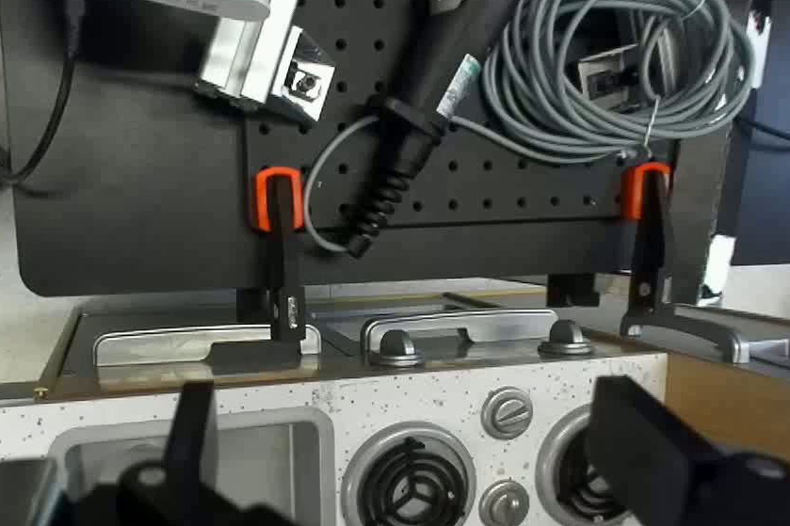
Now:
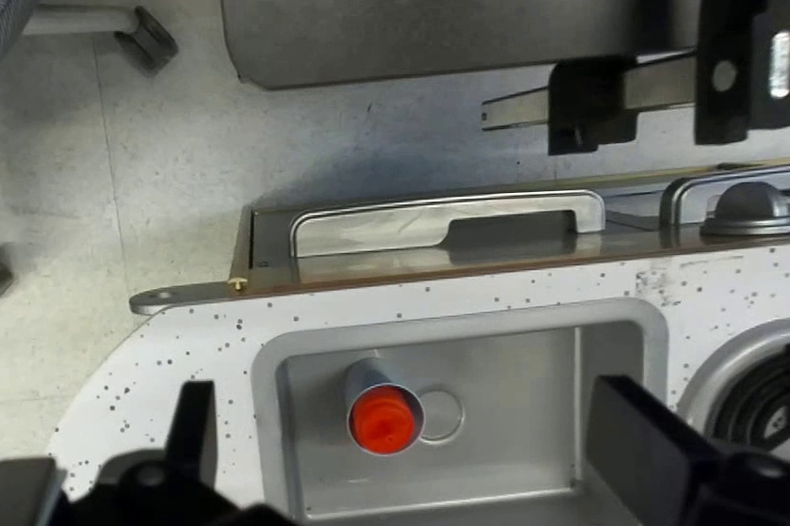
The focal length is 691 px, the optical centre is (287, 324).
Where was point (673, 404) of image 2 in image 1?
[340, 477]
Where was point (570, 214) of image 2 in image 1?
[296, 340]
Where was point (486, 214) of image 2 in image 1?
[237, 338]
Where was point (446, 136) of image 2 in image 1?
hidden
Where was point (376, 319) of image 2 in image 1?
[139, 419]
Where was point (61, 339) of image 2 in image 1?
out of view
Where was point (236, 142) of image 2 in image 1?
hidden
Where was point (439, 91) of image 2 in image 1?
hidden
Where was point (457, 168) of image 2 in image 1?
hidden
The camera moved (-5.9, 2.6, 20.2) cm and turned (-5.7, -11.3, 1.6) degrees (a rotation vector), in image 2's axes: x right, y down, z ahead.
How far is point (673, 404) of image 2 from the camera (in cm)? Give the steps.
Same point in image 1: (340, 477)
Lens distortion: small
With the camera's turn undone = (340, 477) rotated by (5.7, 11.3, -1.6) degrees = (482, 407)
Disparity in x = 482 − 673 = -191 px
Pixels from centre = 482 − 287 = 195 px
Depth = (focal length × move right − pixels from centre × move ahead) ÷ disparity = (691 × (-5.9) − 195 × 20.2) ÷ (-191) = (-4076.9 − 3939) ÷ (-191) = -8015.9 ÷ (-191) = 42.0 cm
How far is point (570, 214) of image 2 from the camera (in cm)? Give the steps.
Same point in image 1: (296, 340)
Lens distortion: small
With the camera's turn undone = (296, 340) rotated by (5.7, 11.3, -1.6) degrees = (434, 268)
Disparity in x = 434 − 570 = -136 px
Pixels from centre = 434 − 287 = 147 px
Depth = (focal length × move right − pixels from centre × move ahead) ÷ disparity = (691 × (-5.9) − 147 × 20.2) ÷ (-136) = (-4076.9 − 2969.4) ÷ (-136) = -7046.3 ÷ (-136) = 51.8 cm
